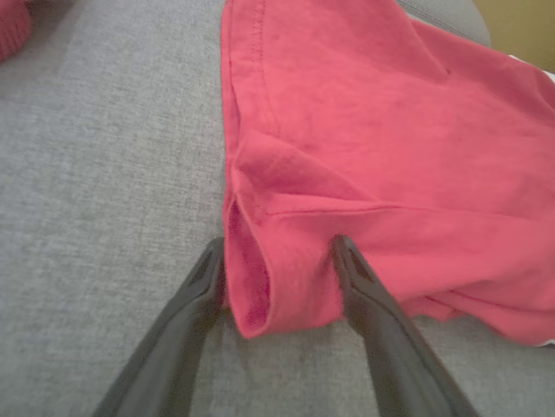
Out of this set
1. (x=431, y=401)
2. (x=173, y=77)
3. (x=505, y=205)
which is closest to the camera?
(x=431, y=401)

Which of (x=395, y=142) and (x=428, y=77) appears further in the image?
(x=428, y=77)

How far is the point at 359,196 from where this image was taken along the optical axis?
0.381ft

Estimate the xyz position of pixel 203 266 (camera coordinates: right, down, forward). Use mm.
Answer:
(-23, 18, 88)

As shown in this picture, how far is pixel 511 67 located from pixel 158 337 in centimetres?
28.3

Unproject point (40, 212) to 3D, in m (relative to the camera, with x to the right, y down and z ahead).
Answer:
(-0.074, 0.001, 0.087)

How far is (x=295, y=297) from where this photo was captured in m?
0.08

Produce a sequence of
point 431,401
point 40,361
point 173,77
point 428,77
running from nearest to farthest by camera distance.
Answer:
point 431,401, point 40,361, point 173,77, point 428,77

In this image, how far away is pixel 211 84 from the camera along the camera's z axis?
5.25 inches

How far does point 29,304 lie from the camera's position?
76 mm

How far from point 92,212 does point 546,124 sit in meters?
0.31

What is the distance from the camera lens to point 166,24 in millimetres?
145

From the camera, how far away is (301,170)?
0.353 ft

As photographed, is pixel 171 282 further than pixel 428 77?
No

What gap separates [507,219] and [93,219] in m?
0.17

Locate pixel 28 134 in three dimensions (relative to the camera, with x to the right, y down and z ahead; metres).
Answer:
(-0.086, -0.026, 0.096)

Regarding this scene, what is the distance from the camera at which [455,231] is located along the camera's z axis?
0.380 ft

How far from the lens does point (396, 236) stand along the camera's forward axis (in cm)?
11.2

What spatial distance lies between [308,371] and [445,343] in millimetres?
64

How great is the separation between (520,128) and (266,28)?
19.1cm

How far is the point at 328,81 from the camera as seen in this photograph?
0.510ft

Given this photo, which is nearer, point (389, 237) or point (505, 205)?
point (389, 237)

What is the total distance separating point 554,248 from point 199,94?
0.17m
